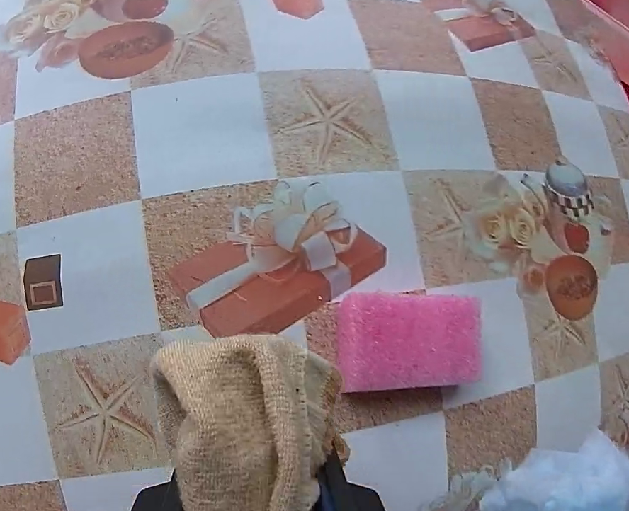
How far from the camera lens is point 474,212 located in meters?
0.233

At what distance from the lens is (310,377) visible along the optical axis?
100 millimetres

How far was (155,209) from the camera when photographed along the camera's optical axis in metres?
0.193

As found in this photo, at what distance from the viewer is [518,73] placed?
0.265 m

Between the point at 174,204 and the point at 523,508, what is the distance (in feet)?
0.667

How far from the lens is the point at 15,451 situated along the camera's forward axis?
15.5 cm

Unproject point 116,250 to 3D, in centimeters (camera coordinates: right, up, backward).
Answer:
(-9.0, 0.5, -18.6)

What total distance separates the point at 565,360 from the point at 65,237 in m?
0.287

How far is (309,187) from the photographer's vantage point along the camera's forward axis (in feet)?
0.697

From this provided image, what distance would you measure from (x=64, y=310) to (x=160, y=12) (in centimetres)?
17.4

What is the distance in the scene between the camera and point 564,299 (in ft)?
0.792

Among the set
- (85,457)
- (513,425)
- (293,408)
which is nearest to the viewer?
(293,408)

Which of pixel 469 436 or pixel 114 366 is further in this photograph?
pixel 469 436

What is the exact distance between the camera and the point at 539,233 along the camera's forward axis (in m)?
0.244

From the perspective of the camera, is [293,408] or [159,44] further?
[159,44]

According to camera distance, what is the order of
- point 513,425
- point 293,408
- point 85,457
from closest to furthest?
1. point 293,408
2. point 85,457
3. point 513,425

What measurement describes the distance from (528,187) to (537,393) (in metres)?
0.124

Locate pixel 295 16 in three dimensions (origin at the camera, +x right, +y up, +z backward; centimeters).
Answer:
(-0.6, 14.3, -23.0)

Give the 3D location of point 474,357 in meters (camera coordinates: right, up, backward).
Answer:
(0.078, -0.045, -0.195)

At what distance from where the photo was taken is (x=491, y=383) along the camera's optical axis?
218 millimetres

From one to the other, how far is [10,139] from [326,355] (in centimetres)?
19.6

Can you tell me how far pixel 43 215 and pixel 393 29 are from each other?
8.85 inches

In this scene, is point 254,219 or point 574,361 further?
point 574,361
